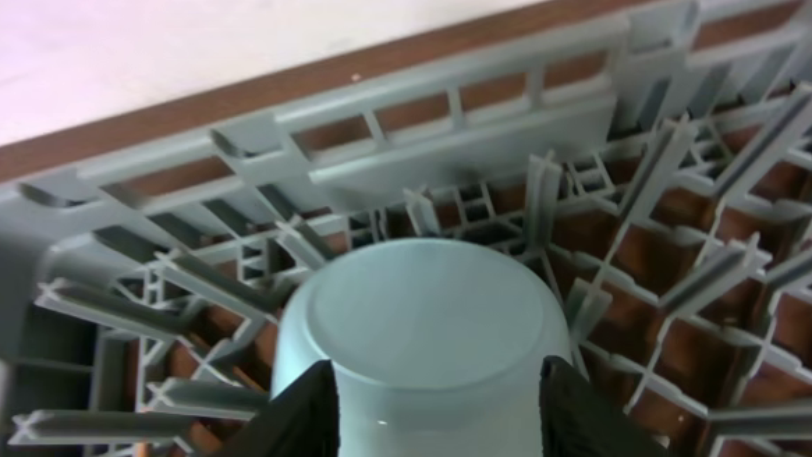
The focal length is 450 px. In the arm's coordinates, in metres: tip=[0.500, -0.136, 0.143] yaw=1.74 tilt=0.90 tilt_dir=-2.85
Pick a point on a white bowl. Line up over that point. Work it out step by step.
White bowl: at (431, 316)
Going straight down, the gripper lands at: (448, 413)
Gap right in the picture ~ -0.007 m
Gap up in the picture ~ 0.030 m
Picture right, in the arm's axes = (cos(yaw), sin(yaw)) = (cos(1.74), sin(1.74)) = (-0.168, 0.986)
Picture up, in the arm's axes = (-sin(yaw), cos(yaw)) = (-0.986, -0.168)
Move = gap right * picture right + gap up * picture up = -0.007 * (-0.168, 0.986) + 0.030 * (-0.986, -0.168) = (-0.028, -0.012) m
Goal = tip + move = (0.500, -0.136) + (-0.028, -0.012) = (0.472, -0.148) m
Length of the move = sqrt((-0.028)**2 + (-0.012)**2) = 0.030 m
Already lined up (within 0.02 m)? 0.030 >= 0.02, so no
